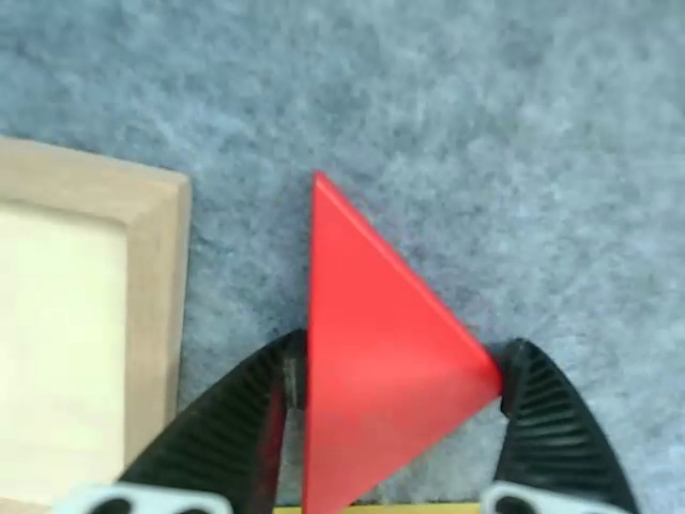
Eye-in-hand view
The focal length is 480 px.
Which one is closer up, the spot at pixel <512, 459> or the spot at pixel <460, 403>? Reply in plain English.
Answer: The nearer to the camera, of the spot at pixel <512, 459> and the spot at pixel <460, 403>, is the spot at pixel <512, 459>.
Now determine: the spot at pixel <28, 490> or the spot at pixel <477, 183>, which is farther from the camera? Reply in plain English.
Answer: As for the spot at pixel <28, 490> and the spot at pixel <477, 183>, the farther away is the spot at pixel <28, 490>.
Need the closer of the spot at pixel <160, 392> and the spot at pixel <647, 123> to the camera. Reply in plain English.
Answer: Of the spot at pixel <160, 392> and the spot at pixel <647, 123>, nearest the camera position is the spot at pixel <647, 123>.
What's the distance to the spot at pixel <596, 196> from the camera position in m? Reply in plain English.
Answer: The spot at pixel <596, 196> appears at a camera distance of 0.100 m.
